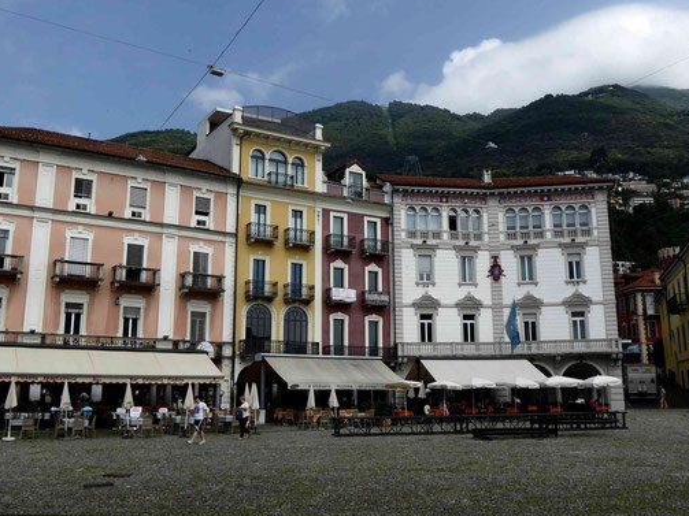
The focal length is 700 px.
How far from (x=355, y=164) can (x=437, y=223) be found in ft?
19.3

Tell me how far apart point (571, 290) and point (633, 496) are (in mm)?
30260

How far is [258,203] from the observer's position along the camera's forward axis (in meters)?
36.9

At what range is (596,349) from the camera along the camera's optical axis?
126ft

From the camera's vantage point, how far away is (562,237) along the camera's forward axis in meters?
40.3

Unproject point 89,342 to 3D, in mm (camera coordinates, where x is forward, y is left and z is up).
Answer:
(30504, 10973, -3656)

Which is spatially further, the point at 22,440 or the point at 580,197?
the point at 580,197

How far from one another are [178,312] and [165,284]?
150 cm

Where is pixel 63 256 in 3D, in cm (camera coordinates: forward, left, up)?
(3111, 1234, 6)

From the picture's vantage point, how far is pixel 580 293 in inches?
1555

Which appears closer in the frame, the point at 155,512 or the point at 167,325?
the point at 155,512

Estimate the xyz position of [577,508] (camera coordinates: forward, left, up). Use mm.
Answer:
(9741, -3226, -3471)

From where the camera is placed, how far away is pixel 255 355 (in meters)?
34.5

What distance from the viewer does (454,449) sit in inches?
733

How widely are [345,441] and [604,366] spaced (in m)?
22.1

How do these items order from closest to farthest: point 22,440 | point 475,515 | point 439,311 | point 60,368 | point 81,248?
point 475,515 → point 22,440 → point 60,368 → point 81,248 → point 439,311

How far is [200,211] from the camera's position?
35.3 m

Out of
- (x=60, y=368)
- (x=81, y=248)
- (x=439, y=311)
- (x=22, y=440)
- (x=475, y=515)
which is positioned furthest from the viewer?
(x=439, y=311)

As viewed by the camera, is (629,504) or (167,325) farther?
(167,325)

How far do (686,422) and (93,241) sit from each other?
2693 cm

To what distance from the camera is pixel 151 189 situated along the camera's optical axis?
33.9 metres

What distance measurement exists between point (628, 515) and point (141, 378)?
22.1 metres

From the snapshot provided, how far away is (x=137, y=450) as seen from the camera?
1906cm
